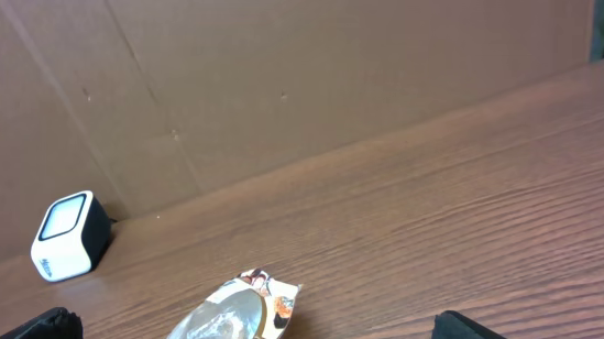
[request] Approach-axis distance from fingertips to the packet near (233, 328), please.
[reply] 13.4 cm
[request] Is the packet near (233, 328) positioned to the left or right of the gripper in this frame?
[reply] Left
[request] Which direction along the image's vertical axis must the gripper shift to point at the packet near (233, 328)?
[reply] Down
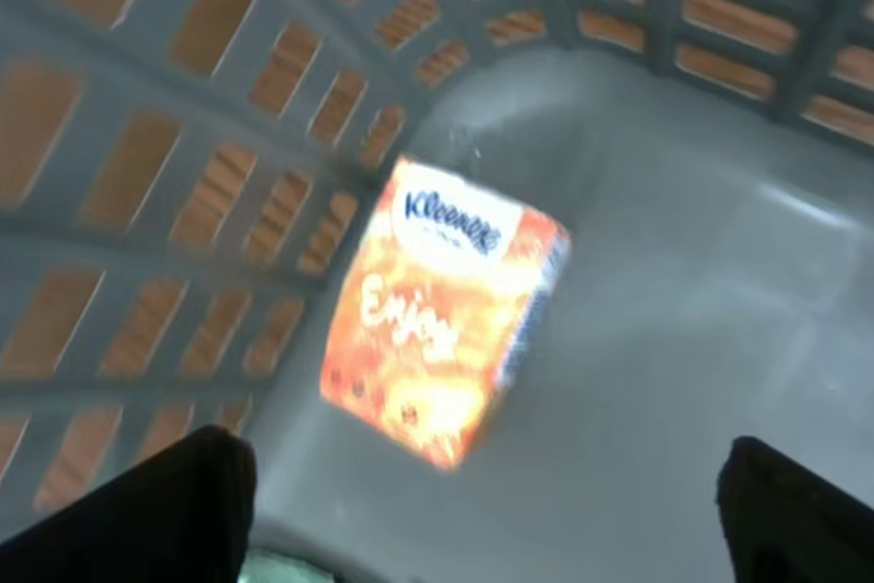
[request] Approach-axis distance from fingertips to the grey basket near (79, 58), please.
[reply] 3.8 cm
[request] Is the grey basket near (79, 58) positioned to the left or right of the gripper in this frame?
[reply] Left
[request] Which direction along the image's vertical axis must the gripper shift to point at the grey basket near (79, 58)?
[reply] Up
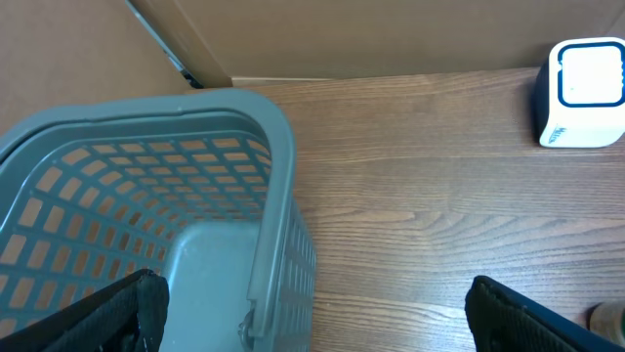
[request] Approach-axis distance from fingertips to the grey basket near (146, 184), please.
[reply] 27.6 cm
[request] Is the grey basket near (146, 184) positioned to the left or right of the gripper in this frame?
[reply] Left
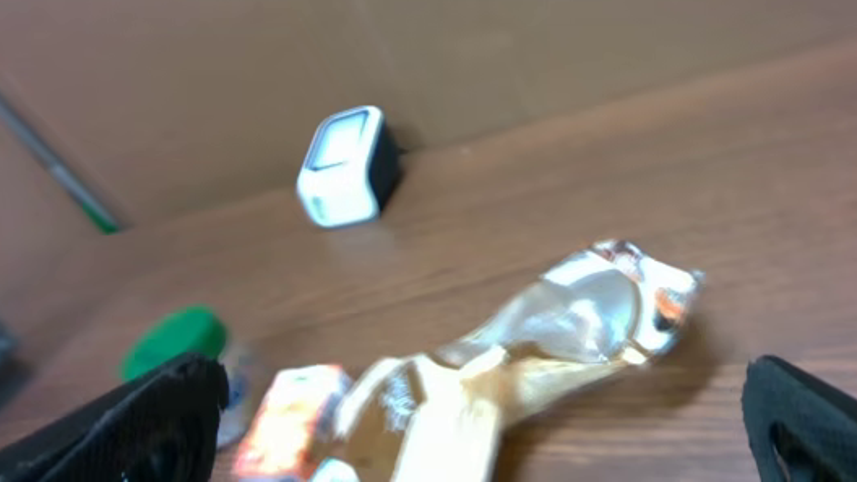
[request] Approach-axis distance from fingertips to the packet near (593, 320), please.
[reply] 15.3 cm
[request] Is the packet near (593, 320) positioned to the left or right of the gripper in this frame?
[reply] Right
